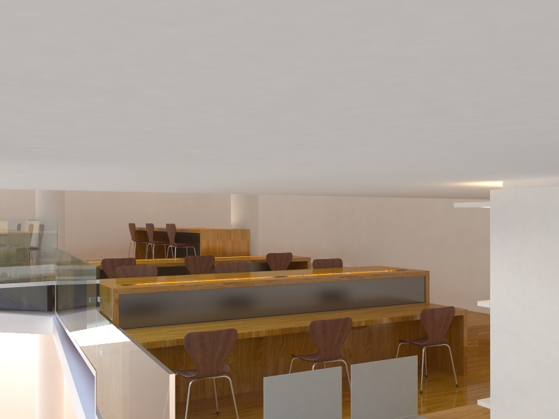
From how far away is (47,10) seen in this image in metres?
0.35

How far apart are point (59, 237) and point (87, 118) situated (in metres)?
8.74

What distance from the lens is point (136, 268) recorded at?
17.7ft

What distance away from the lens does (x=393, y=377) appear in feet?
10.6

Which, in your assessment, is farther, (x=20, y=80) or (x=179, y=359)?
(x=179, y=359)

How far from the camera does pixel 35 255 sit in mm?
7010

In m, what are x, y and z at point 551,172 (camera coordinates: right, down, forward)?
(0.72, -0.10, 1.60)

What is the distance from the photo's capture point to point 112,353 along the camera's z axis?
3.72 metres

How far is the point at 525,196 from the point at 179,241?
9431 mm

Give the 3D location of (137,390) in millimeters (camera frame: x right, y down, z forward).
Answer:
(-742, 948, 3061)

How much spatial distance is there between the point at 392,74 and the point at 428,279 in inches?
224

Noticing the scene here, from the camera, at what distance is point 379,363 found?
319cm

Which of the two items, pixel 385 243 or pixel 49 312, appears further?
pixel 385 243

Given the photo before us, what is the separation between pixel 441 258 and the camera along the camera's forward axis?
7754 millimetres

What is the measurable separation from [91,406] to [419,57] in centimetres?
473

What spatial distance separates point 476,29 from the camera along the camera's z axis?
40 cm

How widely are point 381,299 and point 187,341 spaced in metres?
2.42

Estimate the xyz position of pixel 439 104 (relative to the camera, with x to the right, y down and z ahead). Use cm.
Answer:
(17, -11, 65)

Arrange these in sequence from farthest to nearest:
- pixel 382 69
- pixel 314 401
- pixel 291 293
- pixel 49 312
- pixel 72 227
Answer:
pixel 72 227 > pixel 49 312 > pixel 291 293 > pixel 314 401 > pixel 382 69

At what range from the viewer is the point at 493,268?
76.6 inches

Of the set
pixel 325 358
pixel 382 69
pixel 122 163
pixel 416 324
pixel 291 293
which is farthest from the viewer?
pixel 416 324

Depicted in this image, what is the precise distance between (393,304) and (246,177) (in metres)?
4.31

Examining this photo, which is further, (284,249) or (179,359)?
(284,249)
